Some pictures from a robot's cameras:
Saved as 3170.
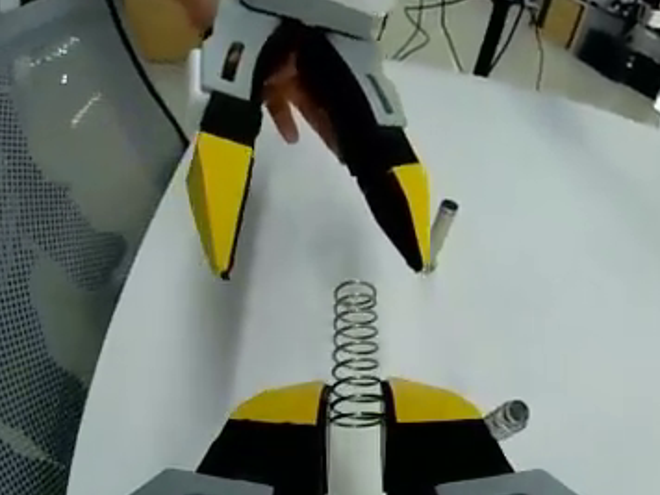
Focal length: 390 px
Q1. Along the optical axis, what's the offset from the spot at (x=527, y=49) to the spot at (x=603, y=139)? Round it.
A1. -116 inches

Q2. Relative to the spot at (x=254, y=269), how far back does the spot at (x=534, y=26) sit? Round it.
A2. 149 inches

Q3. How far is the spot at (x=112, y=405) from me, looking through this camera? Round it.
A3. 7 inches

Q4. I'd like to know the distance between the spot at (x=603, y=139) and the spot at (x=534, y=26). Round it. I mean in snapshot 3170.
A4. 196 inches

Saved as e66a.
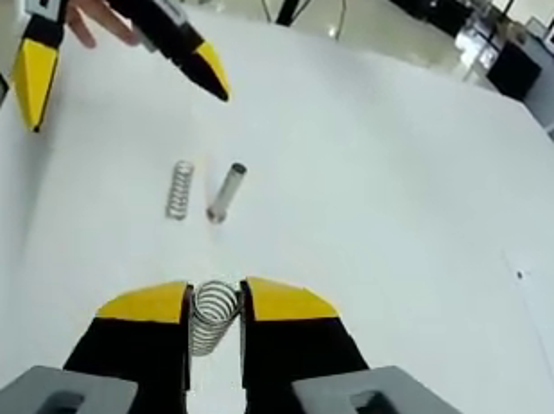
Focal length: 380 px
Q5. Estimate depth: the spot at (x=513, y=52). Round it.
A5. 145 inches

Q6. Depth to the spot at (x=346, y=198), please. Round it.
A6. 15 inches

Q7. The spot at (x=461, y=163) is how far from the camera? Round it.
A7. 21 inches

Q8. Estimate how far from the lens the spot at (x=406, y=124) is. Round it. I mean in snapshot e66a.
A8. 22 inches

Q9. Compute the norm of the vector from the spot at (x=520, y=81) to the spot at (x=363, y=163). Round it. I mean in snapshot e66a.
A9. 176 inches

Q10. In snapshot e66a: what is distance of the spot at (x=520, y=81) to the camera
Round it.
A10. 144 inches

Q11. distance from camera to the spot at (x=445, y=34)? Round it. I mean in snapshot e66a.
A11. 179 inches

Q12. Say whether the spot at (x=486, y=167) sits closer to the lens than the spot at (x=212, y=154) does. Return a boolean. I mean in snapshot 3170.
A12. false

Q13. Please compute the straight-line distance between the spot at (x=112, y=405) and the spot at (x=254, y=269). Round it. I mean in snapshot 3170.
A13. 5 inches

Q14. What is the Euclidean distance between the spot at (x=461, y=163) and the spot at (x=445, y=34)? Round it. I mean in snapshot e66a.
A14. 198 inches

